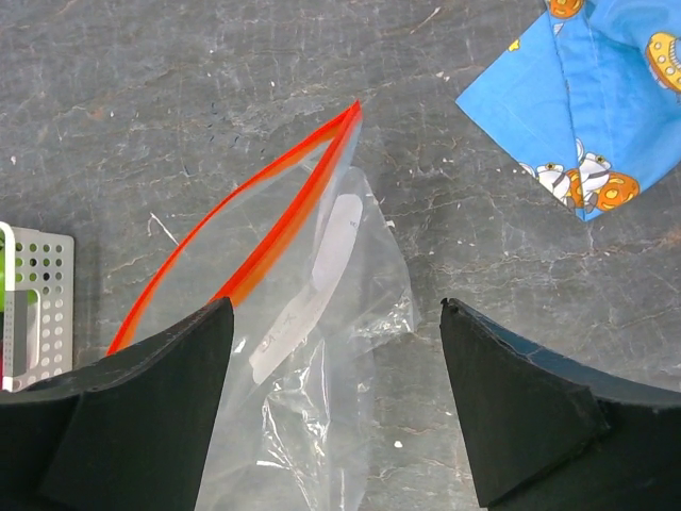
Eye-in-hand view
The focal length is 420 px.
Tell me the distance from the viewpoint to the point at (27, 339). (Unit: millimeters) approx. 401mm
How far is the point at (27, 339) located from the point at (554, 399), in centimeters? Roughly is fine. approx. 48cm
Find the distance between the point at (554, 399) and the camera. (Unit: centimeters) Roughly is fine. approx. 7cm
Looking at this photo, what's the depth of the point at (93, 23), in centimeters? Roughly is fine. approx. 46cm
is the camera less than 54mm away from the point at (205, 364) nope
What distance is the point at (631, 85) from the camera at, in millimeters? approx. 334mm
